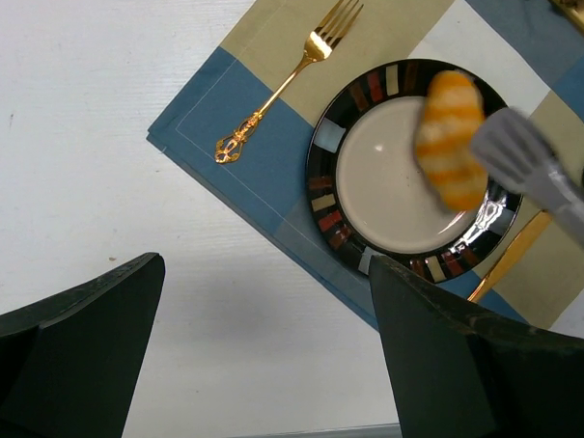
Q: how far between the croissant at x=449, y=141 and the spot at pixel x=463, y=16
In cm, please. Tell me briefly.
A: Approximately 14 cm.
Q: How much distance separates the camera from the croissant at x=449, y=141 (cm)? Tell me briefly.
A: Estimated at 36 cm.
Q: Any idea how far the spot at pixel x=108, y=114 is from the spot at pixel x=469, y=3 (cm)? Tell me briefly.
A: They're about 38 cm apart.
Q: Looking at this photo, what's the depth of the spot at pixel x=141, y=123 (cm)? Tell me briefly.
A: 37 cm, roughly.
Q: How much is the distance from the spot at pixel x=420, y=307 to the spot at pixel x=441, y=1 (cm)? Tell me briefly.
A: 39 cm or so.
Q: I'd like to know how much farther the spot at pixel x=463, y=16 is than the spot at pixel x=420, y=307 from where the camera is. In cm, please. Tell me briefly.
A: By about 29 cm.
